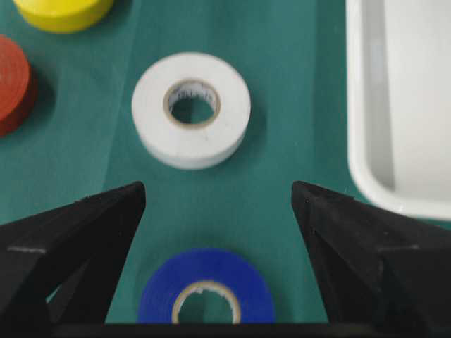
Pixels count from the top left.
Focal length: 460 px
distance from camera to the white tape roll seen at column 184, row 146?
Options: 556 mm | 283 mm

283 mm

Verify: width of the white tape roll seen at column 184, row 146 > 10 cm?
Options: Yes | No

No

